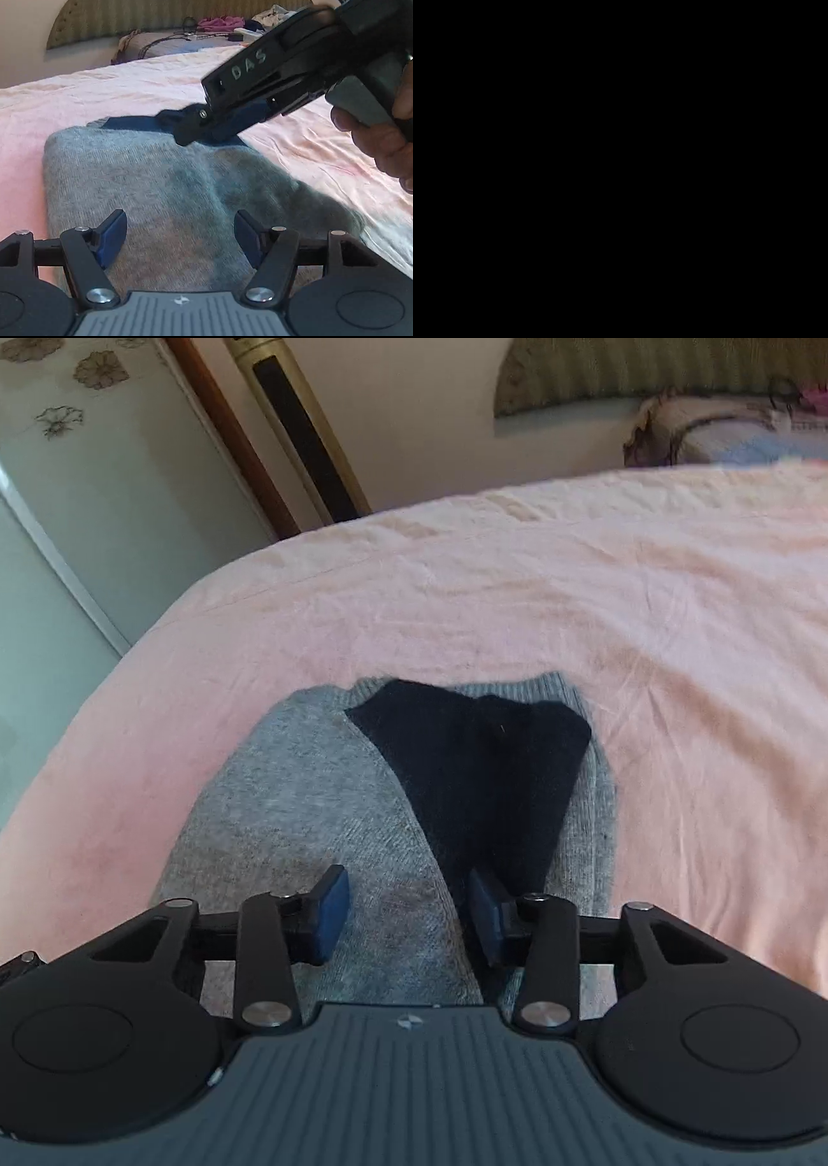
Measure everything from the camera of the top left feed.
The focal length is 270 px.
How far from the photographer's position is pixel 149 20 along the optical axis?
125.7cm

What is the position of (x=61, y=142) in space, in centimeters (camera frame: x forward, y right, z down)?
(22.8, -13.4, -2.2)

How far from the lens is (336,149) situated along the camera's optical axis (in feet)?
0.987

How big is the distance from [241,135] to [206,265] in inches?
7.95

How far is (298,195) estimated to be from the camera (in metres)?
0.194

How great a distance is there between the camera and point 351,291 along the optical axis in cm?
6.0

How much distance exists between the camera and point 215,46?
0.998 meters

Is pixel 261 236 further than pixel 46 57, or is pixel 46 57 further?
pixel 46 57

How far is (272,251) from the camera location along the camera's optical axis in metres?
0.085

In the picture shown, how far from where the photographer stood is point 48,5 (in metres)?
0.952

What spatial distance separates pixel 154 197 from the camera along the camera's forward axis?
0.596 ft

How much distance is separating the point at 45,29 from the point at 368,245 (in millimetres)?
1405

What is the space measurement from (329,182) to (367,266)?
19.6cm

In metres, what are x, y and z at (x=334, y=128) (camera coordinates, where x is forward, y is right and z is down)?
(0.343, 0.177, -0.052)

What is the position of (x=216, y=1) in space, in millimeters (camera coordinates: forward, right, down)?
(1408, 81, -984)

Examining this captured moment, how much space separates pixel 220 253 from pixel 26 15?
1.353 metres

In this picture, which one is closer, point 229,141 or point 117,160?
point 117,160

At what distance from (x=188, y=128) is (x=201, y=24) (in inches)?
56.27

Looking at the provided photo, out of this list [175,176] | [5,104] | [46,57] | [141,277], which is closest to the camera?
[141,277]

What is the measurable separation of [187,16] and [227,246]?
1.505 m

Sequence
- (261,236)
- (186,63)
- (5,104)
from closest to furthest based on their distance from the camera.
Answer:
(261,236) → (5,104) → (186,63)

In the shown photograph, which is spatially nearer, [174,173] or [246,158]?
[174,173]

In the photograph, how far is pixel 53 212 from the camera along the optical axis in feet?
0.536
